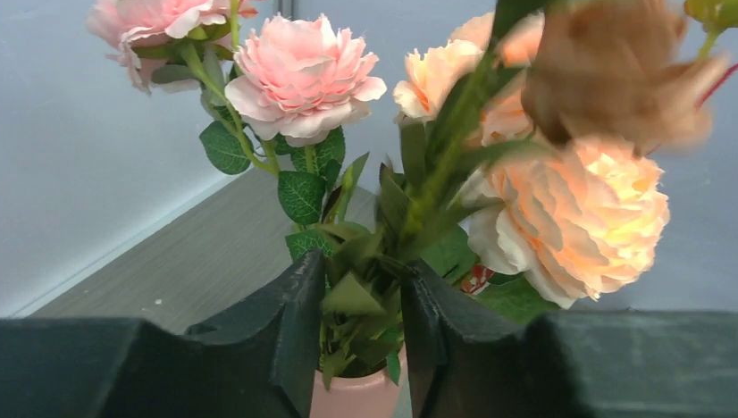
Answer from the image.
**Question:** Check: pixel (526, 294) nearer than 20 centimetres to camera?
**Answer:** yes

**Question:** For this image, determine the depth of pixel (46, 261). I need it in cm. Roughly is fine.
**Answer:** 49

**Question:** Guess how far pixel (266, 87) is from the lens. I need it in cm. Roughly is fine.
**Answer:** 17

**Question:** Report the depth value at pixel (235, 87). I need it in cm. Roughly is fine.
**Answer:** 17

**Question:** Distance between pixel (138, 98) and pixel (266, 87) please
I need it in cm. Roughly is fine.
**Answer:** 43

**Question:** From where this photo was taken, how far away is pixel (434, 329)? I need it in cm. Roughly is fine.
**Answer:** 8

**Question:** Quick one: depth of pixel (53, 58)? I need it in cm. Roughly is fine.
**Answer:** 40

